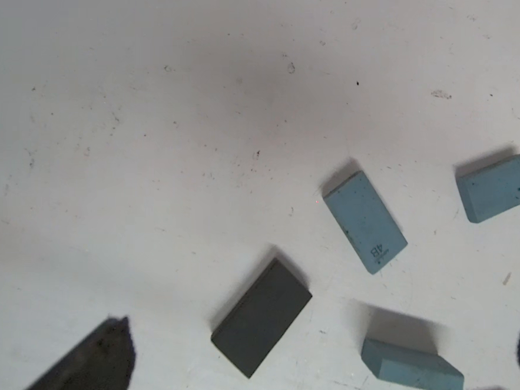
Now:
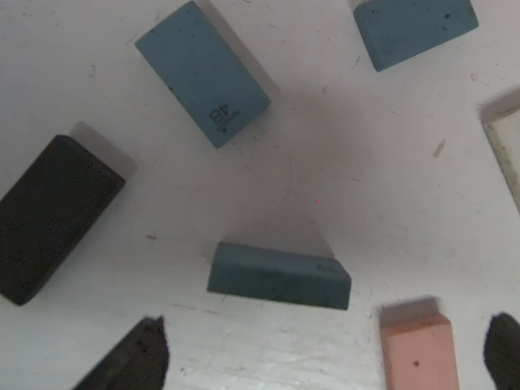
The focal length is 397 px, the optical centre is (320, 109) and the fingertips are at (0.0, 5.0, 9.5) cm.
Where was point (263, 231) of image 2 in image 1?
[392, 331]
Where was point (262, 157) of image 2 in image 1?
[394, 278]
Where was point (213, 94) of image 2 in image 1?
[373, 237]
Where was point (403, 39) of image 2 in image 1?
[491, 204]
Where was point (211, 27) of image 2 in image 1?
[373, 190]
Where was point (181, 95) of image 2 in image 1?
[353, 237]
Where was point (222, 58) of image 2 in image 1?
[379, 212]
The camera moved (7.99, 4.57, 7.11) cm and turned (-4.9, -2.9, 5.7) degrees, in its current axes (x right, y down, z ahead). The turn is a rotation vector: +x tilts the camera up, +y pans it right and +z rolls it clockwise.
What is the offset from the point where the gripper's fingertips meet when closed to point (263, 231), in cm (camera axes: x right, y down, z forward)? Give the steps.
Match in image 1: (392, 331)
Lens distortion: small
Without the rotation = (392, 331) rotated by (4.9, 2.9, -5.7) degrees = (429, 282)
Parallax in x = 429 − 263 = 166 px
Pixels from centre = 429 − 320 = 109 px
Depth = (focal length × move right − pixels from centre × move ahead) ÷ parallax = (397 × 7.99 − 109 × 7.11) ÷ 166 = (3172.03 − 774.99) ÷ 166 = 2397.04 ÷ 166 = 14.4 cm
Right of the camera ≈ -2.1 cm
Down from the camera ≈ 4.2 cm
Offset = (right, down, depth) − fingertips = (-2.1, 4.2, 14.4) − (0.0, 5.0, 9.5) = (-2.1, -0.8, 4.9) cm
If I closed now, would that point be between the fingertips? no
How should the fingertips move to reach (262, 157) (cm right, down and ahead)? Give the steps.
Match in image 1: (394, 278)
Lens distortion: small
Without the rotation = (394, 278) rotated by (4.9, 2.9, -5.7) degrees = (427, 232)
Parallax in x = 427 − 262 = 165 px
Pixels from centre = 427 − 320 = 107 px
Depth = (focal length × move right − pixels from centre × move ahead) ÷ parallax = (397 × 7.99 − 107 × 7.11) ÷ 165 = (3172.03 − 760.77) ÷ 165 = 2411.26 ÷ 165 = 14.6 cm
Right of the camera = (x − centre x) × depth ÷ focal length = (262 − 320) × 14.6 ÷ 397 = -2.1 cm
Down from the camera = (y − centre y) × depth ÷ focal length = (157 − 109) × 14.6 ÷ 397 = 1.8 cm
Offset = (right, down, depth) − fingertips = (-2.1, 1.8, 14.6) − (0.0, 5.0, 9.5) = (-2.1, -3.2, 5.1) cm
If I closed now, would that point be between the fingertips? no
